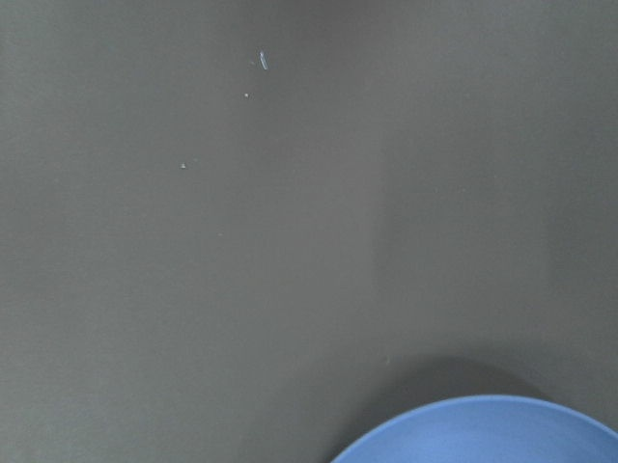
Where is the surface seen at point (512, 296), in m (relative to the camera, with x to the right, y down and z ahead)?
(0.114, 0.035, 0.254)

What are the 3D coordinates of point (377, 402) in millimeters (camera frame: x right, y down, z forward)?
(38, 94, 251)

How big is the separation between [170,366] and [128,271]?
5.7cm

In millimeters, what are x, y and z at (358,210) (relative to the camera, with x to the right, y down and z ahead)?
(28, -13, 252)

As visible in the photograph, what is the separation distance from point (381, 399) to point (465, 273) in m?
0.085

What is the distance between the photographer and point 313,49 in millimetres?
252

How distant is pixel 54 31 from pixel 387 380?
269mm

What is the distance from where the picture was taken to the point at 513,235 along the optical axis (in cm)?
25.4

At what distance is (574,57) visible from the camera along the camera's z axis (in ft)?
0.839

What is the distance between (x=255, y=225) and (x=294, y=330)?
62mm

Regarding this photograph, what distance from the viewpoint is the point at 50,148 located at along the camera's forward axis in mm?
248

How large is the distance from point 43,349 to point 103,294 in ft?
0.146

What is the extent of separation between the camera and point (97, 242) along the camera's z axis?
248 millimetres

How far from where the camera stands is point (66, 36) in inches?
9.80

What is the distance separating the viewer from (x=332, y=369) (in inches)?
9.86

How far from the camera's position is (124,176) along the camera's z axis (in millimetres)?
249

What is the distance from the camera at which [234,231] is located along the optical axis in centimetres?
25.0

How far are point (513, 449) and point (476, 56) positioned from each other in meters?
0.220
